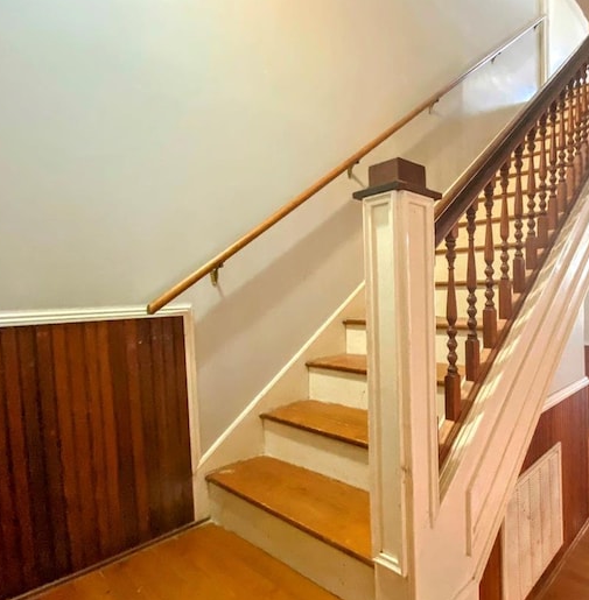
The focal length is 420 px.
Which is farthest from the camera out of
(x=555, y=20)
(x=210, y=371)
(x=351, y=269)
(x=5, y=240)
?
(x=555, y=20)

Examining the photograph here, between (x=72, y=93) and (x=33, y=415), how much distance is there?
3.26ft

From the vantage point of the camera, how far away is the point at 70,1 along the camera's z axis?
4.35ft

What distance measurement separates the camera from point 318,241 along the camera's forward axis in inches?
80.3

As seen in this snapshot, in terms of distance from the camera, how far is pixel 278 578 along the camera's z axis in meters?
1.30

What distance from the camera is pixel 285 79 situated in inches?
74.2

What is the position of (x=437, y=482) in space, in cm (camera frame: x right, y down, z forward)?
(36, 46, 105)

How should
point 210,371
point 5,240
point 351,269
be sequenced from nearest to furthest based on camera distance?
point 5,240 < point 210,371 < point 351,269

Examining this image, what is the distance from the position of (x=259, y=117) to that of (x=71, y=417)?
136 cm

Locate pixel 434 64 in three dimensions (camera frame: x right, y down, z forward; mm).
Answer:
(867, -1456, 2611)

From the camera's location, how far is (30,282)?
1.26 metres

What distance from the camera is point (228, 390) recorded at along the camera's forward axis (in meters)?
1.72

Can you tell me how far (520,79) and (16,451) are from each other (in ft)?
13.2

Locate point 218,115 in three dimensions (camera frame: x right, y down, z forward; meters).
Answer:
(-0.30, -0.73, 1.67)

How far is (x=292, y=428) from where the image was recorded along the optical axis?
5.55 feet

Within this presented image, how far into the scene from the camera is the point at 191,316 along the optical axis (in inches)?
62.4

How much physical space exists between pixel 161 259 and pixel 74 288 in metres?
0.31

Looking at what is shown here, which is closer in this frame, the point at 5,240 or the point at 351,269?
the point at 5,240

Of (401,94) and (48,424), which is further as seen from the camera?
(401,94)

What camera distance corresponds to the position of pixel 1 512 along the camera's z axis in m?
1.21

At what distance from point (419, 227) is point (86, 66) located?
1.17 metres

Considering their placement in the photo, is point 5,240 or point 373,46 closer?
point 5,240

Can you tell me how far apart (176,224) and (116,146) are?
318mm
